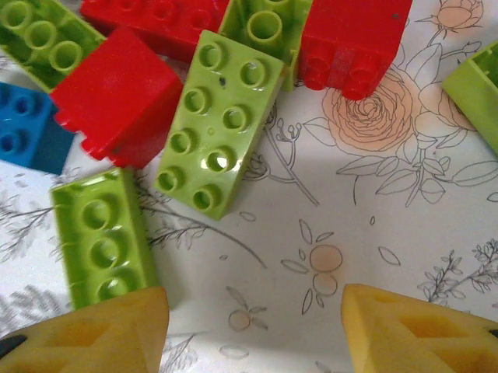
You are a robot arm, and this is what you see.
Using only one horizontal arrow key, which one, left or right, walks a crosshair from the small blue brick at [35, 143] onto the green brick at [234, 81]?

right

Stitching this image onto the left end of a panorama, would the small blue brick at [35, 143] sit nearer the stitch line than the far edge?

no

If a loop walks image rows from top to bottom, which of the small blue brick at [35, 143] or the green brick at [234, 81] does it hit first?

the green brick

